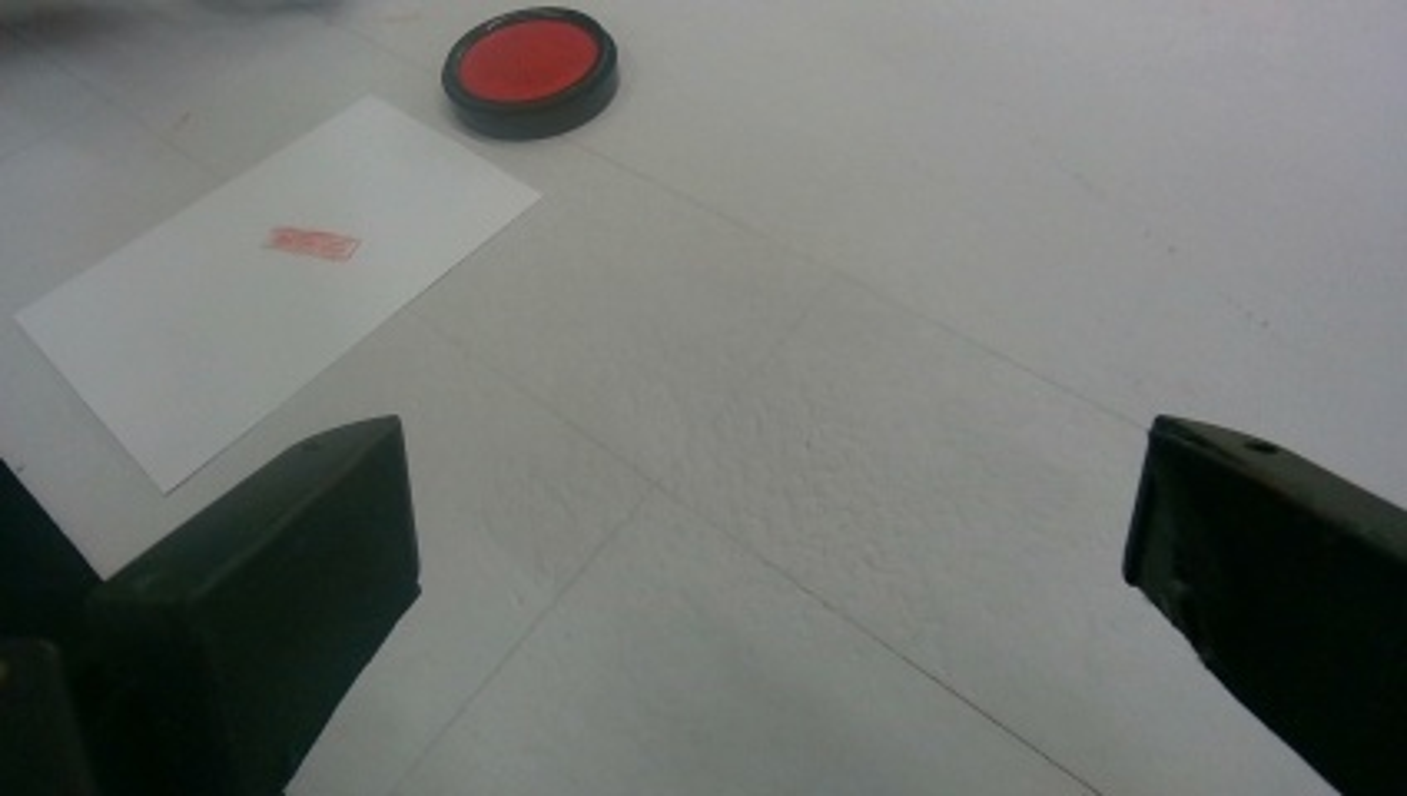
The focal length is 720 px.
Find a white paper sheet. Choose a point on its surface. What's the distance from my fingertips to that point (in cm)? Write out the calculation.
Where the fingertips would meet: at (759, 438), depth ≈ 11.2 cm
White paper sheet: at (214, 316), depth ≈ 23.6 cm
Ahead = object depth - fingertip depth = 23.6 - 11.2 = 12.4 cm
Right of the fingertips ≈ -17.0 cm
Down from the fingertips ≈ -3.3 cm
Distance = √(ahead² + right² + down²) = √(12.4² + (-17.0)² + (-3.3)²) = 21.3 cm
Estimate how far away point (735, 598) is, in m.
0.178
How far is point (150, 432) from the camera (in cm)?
21.3
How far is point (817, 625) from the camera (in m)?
0.174
